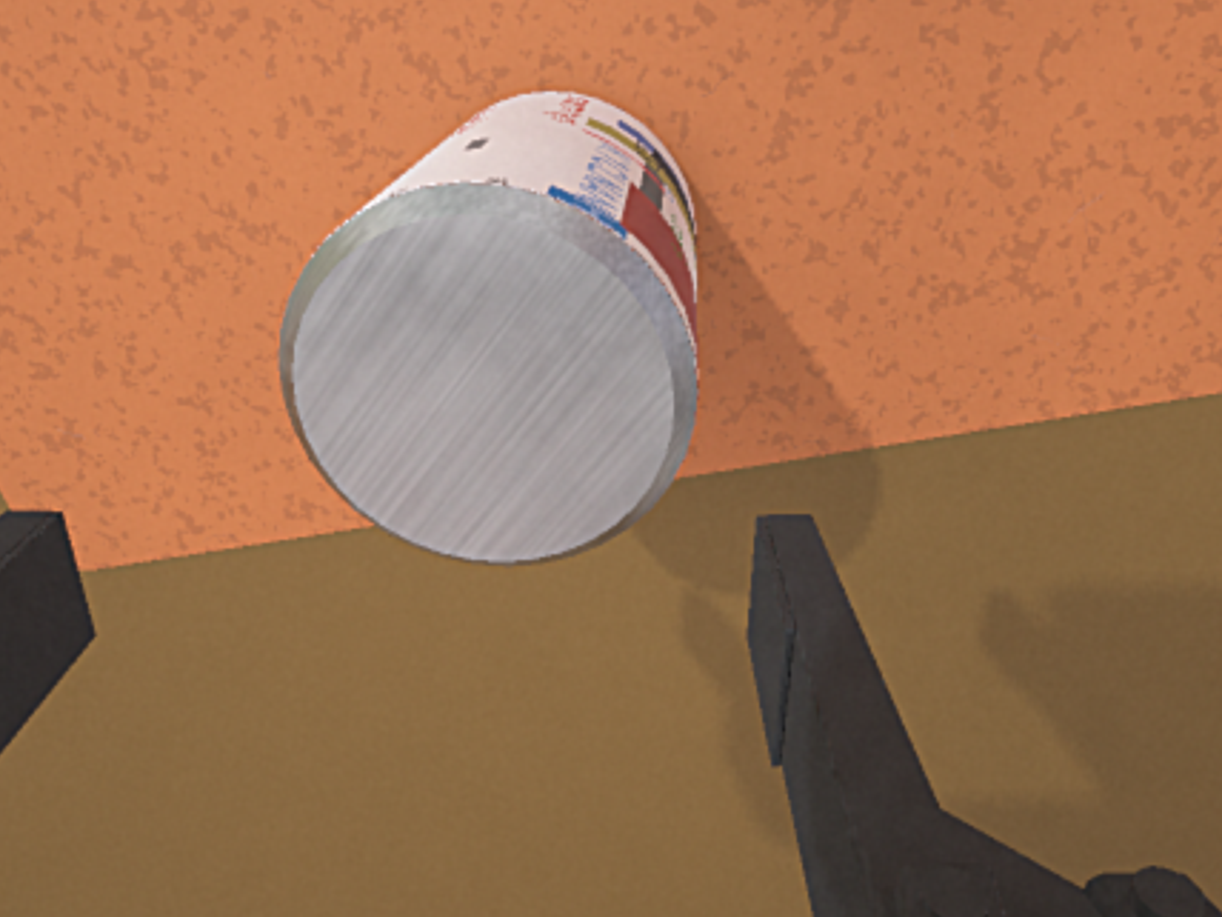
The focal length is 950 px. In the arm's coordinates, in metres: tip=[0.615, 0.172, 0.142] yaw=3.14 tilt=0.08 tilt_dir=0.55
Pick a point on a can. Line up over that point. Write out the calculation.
Can: pixel (503, 338)
Spot straight below the gripper: (490, 410)
Error right in the picture ≈ 0.003 m
Error up in the picture ≈ 0.014 m
Picture right, in the arm's axes = (cos(yaw), sin(yaw)) = (cos(3.14), sin(3.14)) = (-1.000, 0.002)
Picture up, in the arm's axes = (-sin(yaw), cos(yaw)) = (-0.002, -1.000)
Move = error right × picture right + error up × picture up = 0.003 × (-1.000, 0.002) + 0.014 × (-0.002, -1.000) = (-0.003, -0.014) m
Target = tip + move = (0.615, 0.172) + (-0.003, -0.014) = (0.612, 0.158) m
Distance to move = √((-0.003)² + (-0.014)²) = 0.014 m
Lined up before moving (within 0.02 m)? 0.014 < 0.02, so yes
